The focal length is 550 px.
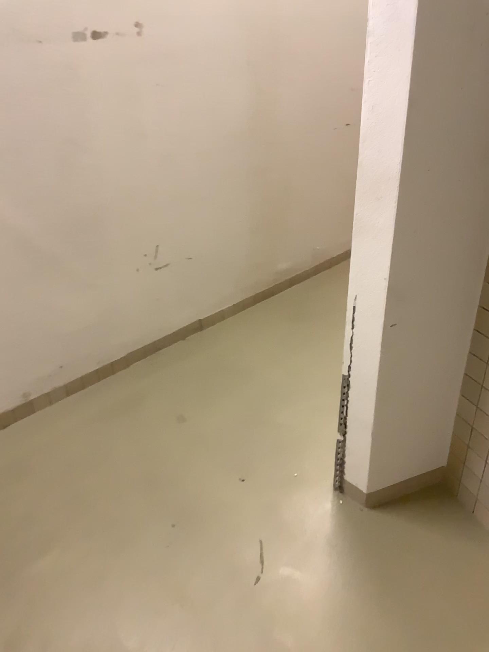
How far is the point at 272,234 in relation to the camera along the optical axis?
2.94m

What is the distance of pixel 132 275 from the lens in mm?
2357

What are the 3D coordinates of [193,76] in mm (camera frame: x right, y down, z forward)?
(-203, -989, 2223)

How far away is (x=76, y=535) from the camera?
1.69 meters

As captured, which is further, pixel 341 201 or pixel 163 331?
pixel 341 201

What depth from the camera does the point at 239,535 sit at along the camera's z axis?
1.67 m

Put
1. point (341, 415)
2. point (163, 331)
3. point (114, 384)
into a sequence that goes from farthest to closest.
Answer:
point (163, 331), point (114, 384), point (341, 415)

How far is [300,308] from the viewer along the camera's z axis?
115 inches

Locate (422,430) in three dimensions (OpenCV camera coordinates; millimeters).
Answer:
(554, 344, 1684)

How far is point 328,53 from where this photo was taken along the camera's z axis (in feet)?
8.99

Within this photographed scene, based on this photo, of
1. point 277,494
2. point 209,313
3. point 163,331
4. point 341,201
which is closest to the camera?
point 277,494

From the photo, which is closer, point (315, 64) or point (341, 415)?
point (341, 415)

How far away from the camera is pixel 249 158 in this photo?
8.58ft

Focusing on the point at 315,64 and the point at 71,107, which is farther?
the point at 315,64

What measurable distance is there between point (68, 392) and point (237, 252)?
108 centimetres

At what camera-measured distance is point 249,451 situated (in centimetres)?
199

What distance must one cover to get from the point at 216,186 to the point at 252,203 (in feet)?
0.89

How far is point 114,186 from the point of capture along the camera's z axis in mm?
2139

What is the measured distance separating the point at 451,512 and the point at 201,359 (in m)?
1.25

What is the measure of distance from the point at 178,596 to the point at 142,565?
150 mm

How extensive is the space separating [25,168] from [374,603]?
5.68ft

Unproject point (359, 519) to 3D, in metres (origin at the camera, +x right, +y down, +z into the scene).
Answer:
(0.36, 0.63, 1.70)

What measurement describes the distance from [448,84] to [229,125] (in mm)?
1436
